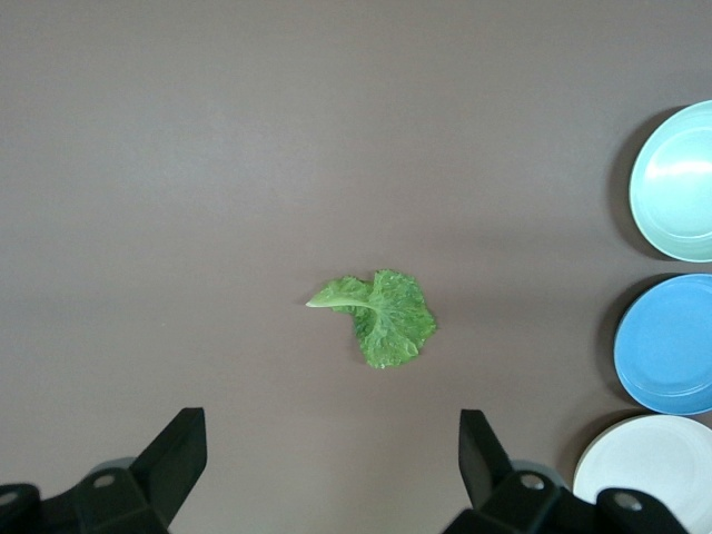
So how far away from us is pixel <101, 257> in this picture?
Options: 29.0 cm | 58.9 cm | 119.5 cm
58.9 cm
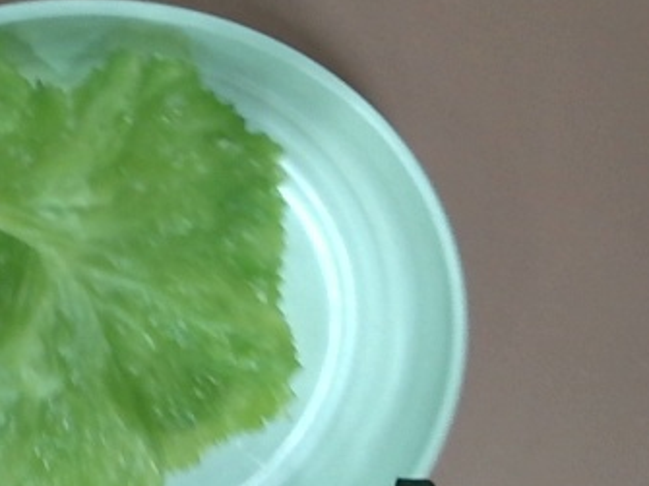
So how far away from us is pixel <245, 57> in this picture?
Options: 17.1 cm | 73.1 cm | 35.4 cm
17.1 cm
